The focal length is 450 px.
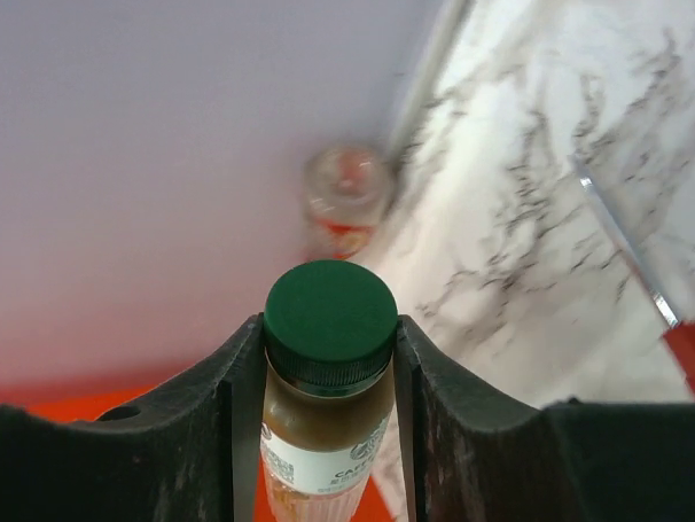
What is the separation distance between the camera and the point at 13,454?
42 millimetres

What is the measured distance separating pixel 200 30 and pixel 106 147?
86mm

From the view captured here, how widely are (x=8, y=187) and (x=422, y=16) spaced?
0.830 feet

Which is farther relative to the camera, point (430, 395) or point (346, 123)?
point (346, 123)

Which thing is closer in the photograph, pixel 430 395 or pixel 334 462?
pixel 430 395

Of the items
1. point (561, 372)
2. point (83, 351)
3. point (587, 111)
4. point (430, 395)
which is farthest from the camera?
point (83, 351)

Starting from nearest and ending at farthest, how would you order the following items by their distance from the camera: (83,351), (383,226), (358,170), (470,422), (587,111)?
1. (470,422)
2. (587,111)
3. (358,170)
4. (383,226)
5. (83,351)

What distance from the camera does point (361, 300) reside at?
134 mm

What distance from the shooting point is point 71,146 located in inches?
9.66

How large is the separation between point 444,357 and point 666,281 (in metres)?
0.112

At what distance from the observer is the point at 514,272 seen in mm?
226

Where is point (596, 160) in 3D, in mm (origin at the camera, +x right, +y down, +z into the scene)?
(101, -41, 180)

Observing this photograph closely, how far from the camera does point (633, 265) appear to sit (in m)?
0.171

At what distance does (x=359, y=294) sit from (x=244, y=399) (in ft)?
0.151

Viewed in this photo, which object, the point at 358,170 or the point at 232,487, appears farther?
the point at 358,170

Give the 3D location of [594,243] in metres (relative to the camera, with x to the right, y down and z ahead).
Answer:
(0.103, -0.007, 0.185)

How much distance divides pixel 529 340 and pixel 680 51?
134 millimetres

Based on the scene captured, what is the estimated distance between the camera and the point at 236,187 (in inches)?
12.38

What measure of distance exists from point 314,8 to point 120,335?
0.311 m

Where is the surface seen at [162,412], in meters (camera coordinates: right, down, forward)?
(-0.031, 0.025, 0.075)

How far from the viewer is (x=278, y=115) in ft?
0.920

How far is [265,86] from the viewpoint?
0.859ft

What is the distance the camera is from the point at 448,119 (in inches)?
10.15
